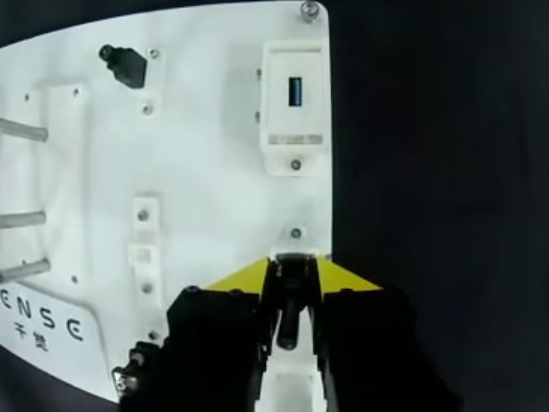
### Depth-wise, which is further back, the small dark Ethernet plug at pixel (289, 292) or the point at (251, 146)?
point at (251, 146)

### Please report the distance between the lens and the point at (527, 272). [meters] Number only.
0.146

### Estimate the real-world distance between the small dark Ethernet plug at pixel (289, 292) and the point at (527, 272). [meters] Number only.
0.152

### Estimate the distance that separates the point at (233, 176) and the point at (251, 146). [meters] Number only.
0.017

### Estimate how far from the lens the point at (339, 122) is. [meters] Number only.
0.151

